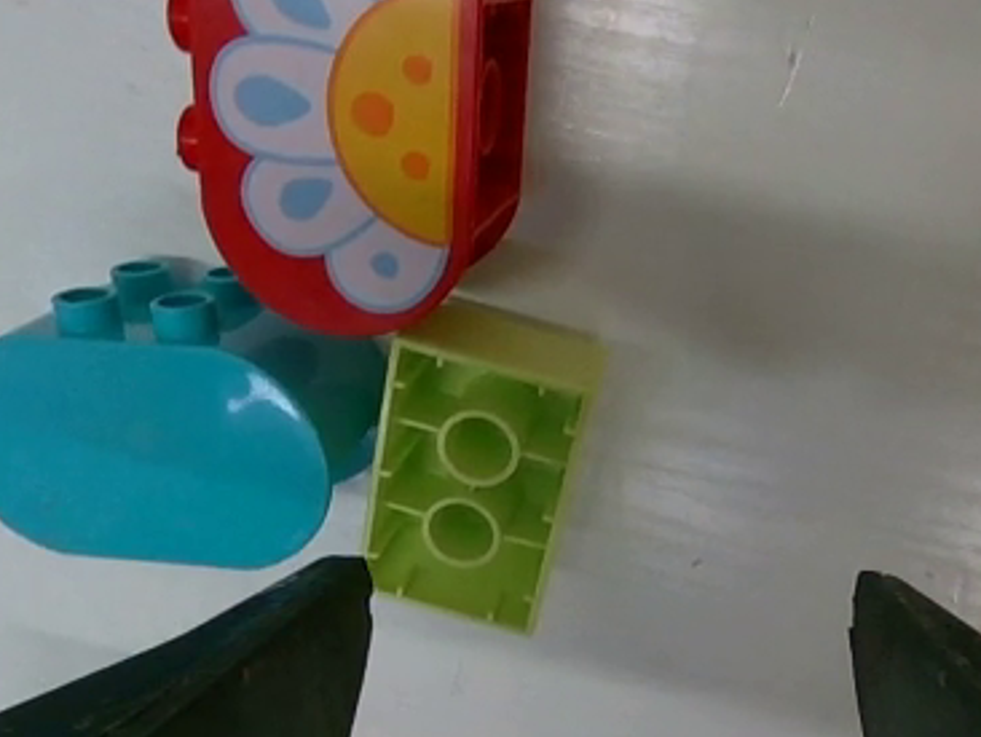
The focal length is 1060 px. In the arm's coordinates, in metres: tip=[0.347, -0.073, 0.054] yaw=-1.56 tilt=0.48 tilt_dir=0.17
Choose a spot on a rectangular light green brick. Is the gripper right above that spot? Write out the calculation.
Rectangular light green brick: at (478, 478)
Spot straight below the gripper: (633, 468)
Error right in the image ~ -0.023 m
Error up in the image ~ 0.007 m
Image right, in the arm's axes = (cos(yaw), sin(yaw)) = (cos(-1.56), sin(-1.56)) = (0.011, -1.000)
Image up, in the arm's axes = (-sin(yaw), cos(yaw)) = (1.000, 0.011)
Move = error right * image right + error up * image up = -0.023 * (0.011, -1.000) + 0.007 * (1.000, 0.011) = (0.007, 0.023) m
Goal = tip + move = (0.347, -0.073) + (0.007, 0.023) = (0.354, -0.050) m
Length of the move = sqrt(0.007**2 + 0.023**2) = 0.024 m
Lined up (within 0.02 m)? 0.024 >= 0.02, so no
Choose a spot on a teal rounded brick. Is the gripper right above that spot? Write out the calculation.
Teal rounded brick: at (132, 443)
Spot straight below the gripper: (633, 468)
Error right in the image ~ -0.075 m
Error up in the image ~ 0.015 m
Image right, in the arm's axes = (cos(yaw), sin(yaw)) = (cos(-1.56), sin(-1.56)) = (0.011, -1.000)
Image up, in the arm's axes = (-sin(yaw), cos(yaw)) = (1.000, 0.011)
Move = error right * image right + error up * image up = -0.075 * (0.011, -1.000) + 0.015 * (1.000, 0.011) = (0.014, 0.075) m
Goal = tip + move = (0.347, -0.073) + (0.014, 0.075) = (0.361, 0.002) m
Length of the move = sqrt(0.014**2 + 0.075**2) = 0.076 m
Lined up (within 0.02 m)? 0.076 >= 0.02, so no
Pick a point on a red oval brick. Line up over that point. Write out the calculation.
Red oval brick: at (352, 76)
Spot straight below the gripper: (633, 468)
Error right in the image ~ -0.033 m
Error up in the image ~ 0.068 m
Image right, in the arm's axes = (cos(yaw), sin(yaw)) = (cos(-1.56), sin(-1.56)) = (0.011, -1.000)
Image up, in the arm's axes = (-sin(yaw), cos(yaw)) = (1.000, 0.011)
Move = error right * image right + error up * image up = -0.033 * (0.011, -1.000) + 0.068 * (1.000, 0.011) = (0.068, 0.034) m
Goal = tip + move = (0.347, -0.073) + (0.068, 0.034) = (0.415, -0.039) m
Length of the move = sqrt(0.068**2 + 0.034**2) = 0.076 m
Lined up before the move (within 0.02 m)? 0.076 >= 0.02, so no
